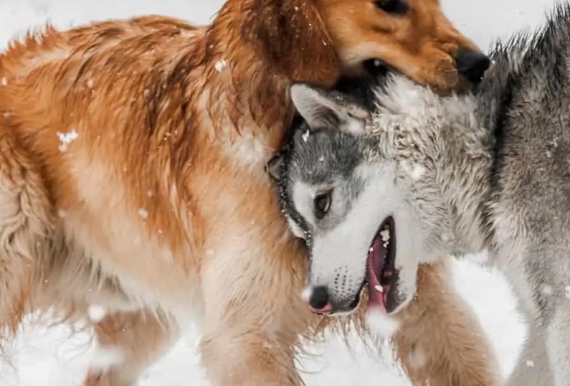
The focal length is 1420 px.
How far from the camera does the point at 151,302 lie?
18.7 feet

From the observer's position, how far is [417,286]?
210 inches

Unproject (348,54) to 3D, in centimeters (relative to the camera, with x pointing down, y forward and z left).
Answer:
(-48, 492, -22)

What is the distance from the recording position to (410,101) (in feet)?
15.9

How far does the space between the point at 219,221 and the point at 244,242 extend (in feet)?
0.43

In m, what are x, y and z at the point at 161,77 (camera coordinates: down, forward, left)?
(-0.43, 5.31, 0.45)

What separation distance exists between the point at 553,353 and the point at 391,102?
1.01m

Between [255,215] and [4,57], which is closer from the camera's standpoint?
[255,215]

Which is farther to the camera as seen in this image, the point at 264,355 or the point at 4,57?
the point at 4,57

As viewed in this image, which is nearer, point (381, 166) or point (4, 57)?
point (381, 166)

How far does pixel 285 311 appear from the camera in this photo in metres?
4.99

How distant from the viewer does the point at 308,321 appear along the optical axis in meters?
5.08

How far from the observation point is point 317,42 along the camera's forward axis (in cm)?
481

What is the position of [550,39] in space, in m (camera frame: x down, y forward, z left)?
(-0.54, 4.95, -0.93)

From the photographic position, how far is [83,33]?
5866 mm

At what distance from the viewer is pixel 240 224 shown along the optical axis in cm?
495

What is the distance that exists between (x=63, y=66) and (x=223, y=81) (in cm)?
99

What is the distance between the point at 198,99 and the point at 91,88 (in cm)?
63

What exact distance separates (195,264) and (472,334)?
43.1 inches

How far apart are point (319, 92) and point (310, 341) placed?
963mm

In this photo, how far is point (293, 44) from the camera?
4798 millimetres
